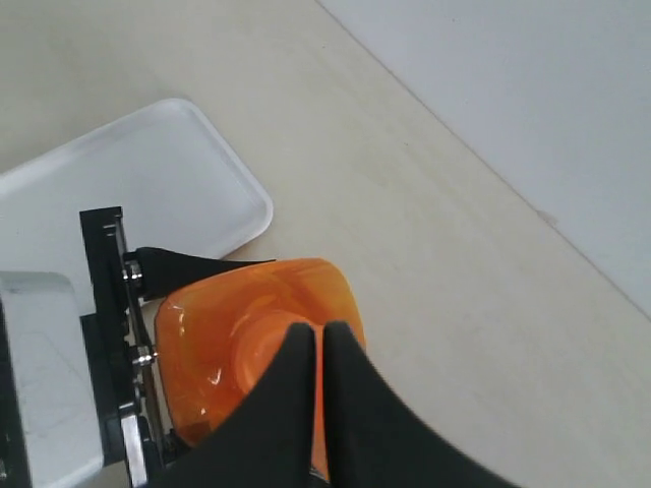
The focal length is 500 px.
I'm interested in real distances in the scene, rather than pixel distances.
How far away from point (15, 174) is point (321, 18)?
0.369 meters

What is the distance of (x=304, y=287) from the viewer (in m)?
0.245

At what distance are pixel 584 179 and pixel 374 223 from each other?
183 mm

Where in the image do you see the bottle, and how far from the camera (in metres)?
(219, 351), 0.220 metres

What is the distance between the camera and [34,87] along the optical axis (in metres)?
0.525

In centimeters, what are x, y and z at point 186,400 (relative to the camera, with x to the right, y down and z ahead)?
(-6.1, 7.8, 22.4)

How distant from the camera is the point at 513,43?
0.409 m

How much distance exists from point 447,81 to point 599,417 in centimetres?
32.7

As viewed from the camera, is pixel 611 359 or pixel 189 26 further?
pixel 189 26

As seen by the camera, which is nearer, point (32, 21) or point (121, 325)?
point (121, 325)

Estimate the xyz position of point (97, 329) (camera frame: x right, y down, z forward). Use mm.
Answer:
(-107, 50, 237)

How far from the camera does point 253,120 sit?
522mm

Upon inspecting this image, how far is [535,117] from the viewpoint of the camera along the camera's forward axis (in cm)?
42.9

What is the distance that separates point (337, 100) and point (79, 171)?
26.8 centimetres

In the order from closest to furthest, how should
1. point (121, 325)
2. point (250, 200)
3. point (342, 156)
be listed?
1. point (121, 325)
2. point (250, 200)
3. point (342, 156)

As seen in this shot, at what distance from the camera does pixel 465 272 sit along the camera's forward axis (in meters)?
0.461

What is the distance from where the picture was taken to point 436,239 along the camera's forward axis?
1.568ft

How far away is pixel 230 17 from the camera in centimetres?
59.5
